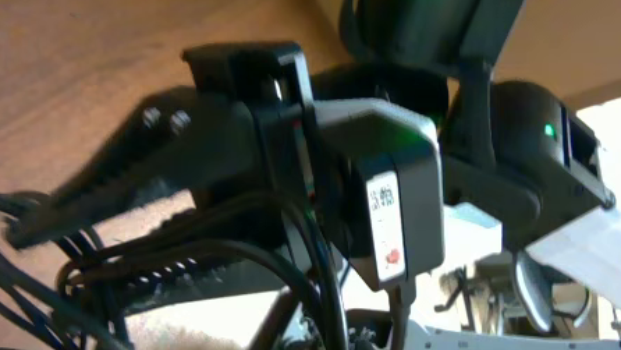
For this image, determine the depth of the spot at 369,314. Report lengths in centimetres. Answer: 42.1 centimetres.
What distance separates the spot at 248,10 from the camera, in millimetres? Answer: Depth: 666 millimetres.
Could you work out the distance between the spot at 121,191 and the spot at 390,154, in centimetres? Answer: The distance is about 8.1 centimetres.
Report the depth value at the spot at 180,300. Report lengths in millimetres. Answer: It's 162 millimetres away.
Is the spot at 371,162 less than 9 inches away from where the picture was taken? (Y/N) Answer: Y
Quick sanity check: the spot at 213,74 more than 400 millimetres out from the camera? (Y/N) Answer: N
